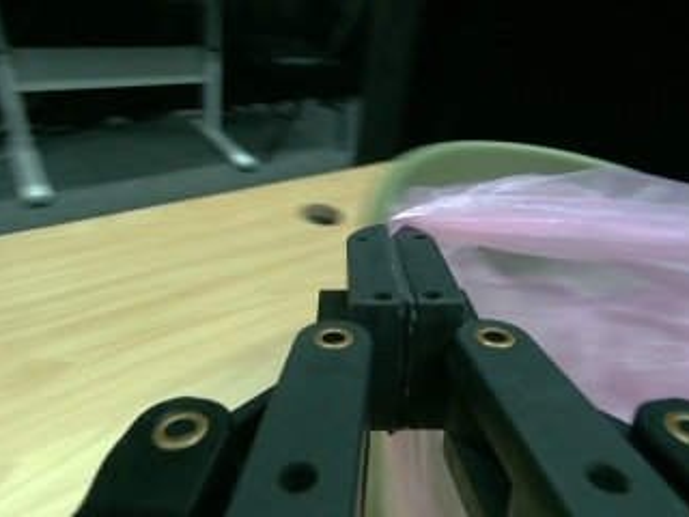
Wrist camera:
What's the 3D distance point (300, 324) to point (113, 343)?
Answer: 14.8 centimetres.
Which of these two is further from the camera: point (244, 89), point (405, 283)?
Answer: Point (244, 89).
How far off is point (300, 324) from whoever took this picture?
Answer: 40.7 centimetres.
For point (113, 343) and point (20, 250), whose distance to the camera is larger?
Answer: Point (20, 250).
What is the depth separation between point (7, 311) and point (67, 42), the farther of the two?
Answer: 141.1 centimetres.
How far apart are point (405, 283) and point (7, 311) in real space, point to point?
Answer: 39.1 centimetres.
